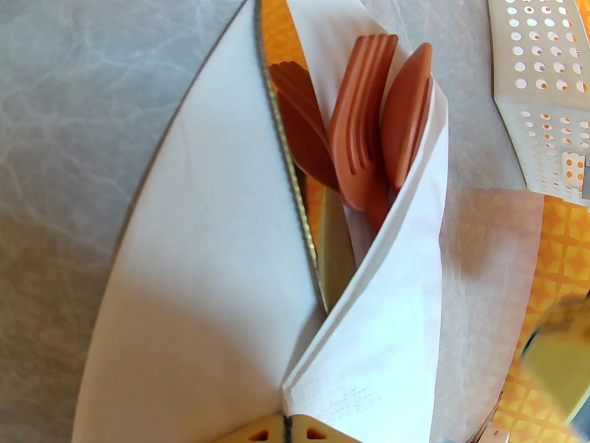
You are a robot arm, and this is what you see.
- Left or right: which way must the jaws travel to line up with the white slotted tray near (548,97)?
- For alignment with the white slotted tray, the direction of travel is right.
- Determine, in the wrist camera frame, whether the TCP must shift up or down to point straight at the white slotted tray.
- For the fingers to point right at the white slotted tray, the wrist-cam view says move up.
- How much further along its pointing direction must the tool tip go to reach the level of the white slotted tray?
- Moving straight along its axis, the tool tip reaches the level of the white slotted tray after 10cm.
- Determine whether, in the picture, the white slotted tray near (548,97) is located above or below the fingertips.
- The white slotted tray near (548,97) appears above the fingertips in the picture.
